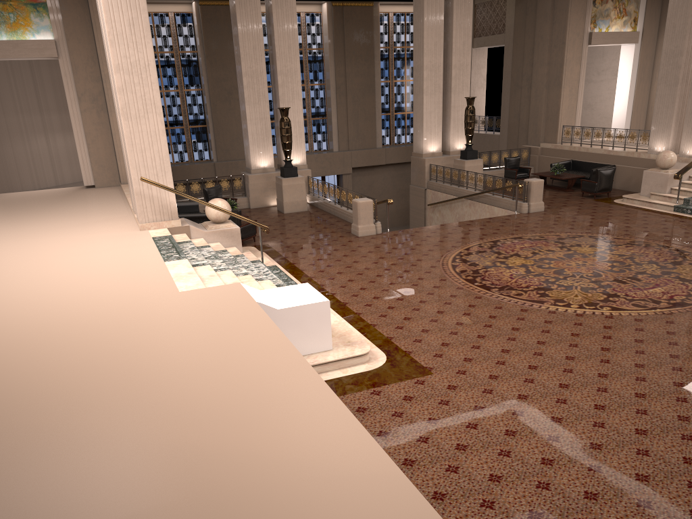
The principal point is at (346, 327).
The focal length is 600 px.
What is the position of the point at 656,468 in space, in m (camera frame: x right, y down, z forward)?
(2.75, 1.25, 5.27)

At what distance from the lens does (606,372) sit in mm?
7005

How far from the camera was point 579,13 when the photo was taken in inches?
759

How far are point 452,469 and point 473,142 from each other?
22351mm

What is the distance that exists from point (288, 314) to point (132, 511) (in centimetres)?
391

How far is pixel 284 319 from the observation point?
720cm

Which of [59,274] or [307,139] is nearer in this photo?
[59,274]

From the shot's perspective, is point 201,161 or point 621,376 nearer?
point 621,376

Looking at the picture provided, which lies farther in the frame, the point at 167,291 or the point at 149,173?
the point at 149,173

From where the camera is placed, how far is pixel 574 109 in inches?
805

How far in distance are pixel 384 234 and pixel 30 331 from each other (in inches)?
353

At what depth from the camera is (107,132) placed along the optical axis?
1586 cm

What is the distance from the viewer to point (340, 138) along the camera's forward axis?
25.3 metres

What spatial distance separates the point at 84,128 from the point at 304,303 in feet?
38.1

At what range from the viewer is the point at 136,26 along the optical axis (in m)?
9.77

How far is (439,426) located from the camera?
6071 millimetres

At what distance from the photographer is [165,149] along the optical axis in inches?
416

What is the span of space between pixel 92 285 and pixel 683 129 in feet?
51.1

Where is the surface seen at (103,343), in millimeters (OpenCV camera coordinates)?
(-2423, 158, 5954)

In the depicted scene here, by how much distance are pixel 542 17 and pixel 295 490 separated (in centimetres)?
2113

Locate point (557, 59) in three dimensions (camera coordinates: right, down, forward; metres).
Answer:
(7.09, -8.99, 19.93)

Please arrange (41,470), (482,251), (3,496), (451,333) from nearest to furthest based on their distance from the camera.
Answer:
(3,496)
(41,470)
(451,333)
(482,251)

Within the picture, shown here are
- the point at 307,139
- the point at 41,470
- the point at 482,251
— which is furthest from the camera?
the point at 307,139
